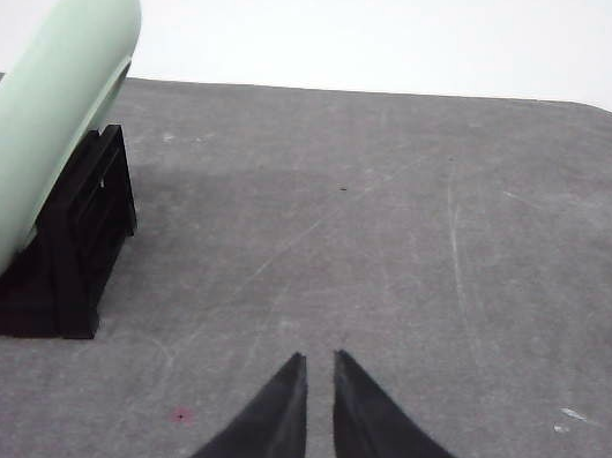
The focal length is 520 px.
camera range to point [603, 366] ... 28.4 centimeters
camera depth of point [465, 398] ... 26.1 centimeters
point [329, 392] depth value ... 26.0 centimeters
